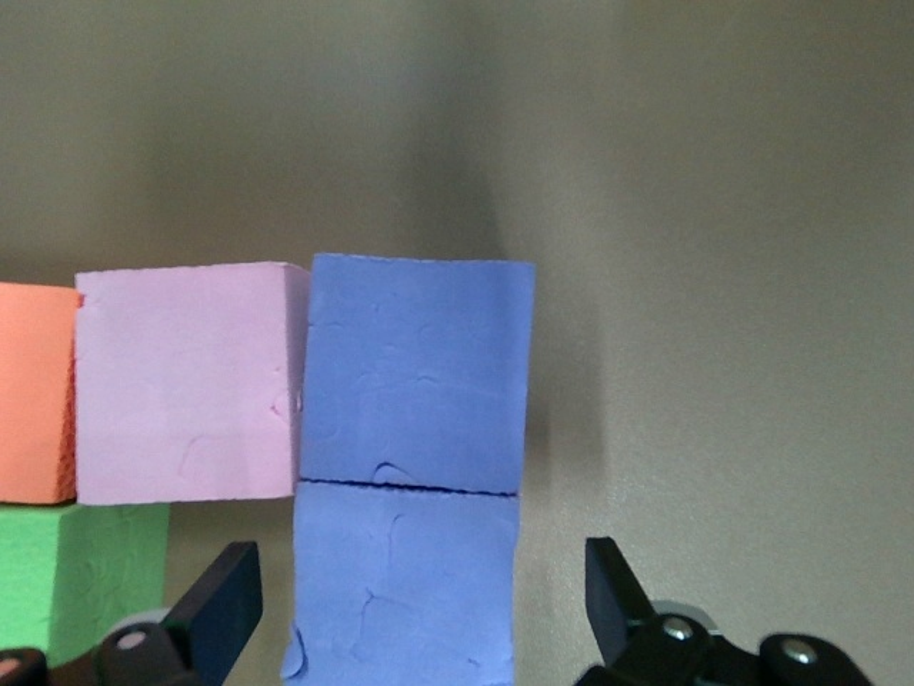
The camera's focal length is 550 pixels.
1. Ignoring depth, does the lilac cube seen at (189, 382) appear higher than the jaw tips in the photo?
yes
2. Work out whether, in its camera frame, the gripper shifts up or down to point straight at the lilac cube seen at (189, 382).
up
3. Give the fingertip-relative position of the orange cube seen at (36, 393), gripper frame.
left by 105 mm; up by 48 mm; back by 8 mm
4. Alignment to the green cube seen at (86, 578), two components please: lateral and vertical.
left by 99 mm; down by 8 mm
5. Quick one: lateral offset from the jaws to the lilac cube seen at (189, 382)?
left by 62 mm
